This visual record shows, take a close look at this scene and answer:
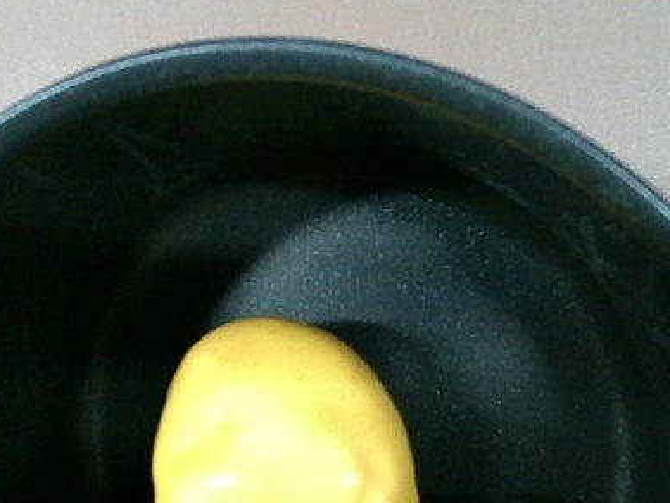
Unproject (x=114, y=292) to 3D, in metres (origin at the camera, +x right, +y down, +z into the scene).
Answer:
(-0.061, 0.012, 0.183)

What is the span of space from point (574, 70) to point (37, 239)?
13.3 cm

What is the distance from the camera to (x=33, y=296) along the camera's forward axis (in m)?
0.16

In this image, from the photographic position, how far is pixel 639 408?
158 millimetres

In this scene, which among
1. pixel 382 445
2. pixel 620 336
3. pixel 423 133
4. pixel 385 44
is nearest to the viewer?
pixel 423 133

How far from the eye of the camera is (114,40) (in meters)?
0.19

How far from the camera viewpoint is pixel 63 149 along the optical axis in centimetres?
11.4

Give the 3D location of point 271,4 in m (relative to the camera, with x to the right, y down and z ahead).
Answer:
(-0.017, -0.066, 0.184)

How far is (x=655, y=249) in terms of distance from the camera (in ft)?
0.29

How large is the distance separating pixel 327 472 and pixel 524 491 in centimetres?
6.5

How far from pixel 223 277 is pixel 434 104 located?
0.356 ft

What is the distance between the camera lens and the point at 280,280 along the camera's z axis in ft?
0.60

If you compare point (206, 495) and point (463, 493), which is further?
point (463, 493)

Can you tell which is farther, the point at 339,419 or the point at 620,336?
the point at 620,336

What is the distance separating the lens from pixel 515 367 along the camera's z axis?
0.552 feet

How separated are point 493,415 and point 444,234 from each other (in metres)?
0.05

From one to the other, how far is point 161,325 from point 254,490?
0.230ft

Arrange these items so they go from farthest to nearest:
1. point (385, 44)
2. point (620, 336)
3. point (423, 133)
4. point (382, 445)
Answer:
point (385, 44) > point (620, 336) > point (382, 445) > point (423, 133)

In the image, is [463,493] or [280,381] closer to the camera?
[280,381]

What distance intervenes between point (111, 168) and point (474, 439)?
110 millimetres

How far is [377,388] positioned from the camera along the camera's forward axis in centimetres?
14.4

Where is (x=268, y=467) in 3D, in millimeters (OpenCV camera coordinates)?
(-13, 43, 130)

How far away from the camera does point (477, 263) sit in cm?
17.0
